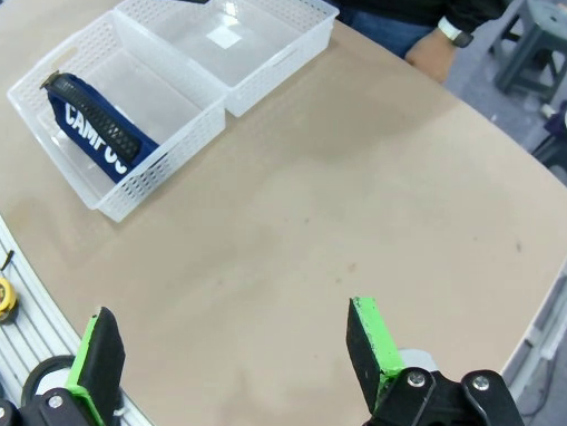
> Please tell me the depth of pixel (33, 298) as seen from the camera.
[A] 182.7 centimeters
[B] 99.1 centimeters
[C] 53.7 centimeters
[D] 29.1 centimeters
C
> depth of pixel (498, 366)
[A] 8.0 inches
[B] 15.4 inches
B
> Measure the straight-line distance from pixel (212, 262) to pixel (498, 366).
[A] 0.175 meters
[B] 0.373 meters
B
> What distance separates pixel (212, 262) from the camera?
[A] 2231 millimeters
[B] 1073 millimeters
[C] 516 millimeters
C
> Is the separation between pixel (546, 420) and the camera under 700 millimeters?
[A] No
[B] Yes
A
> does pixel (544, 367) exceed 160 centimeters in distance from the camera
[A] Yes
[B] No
B
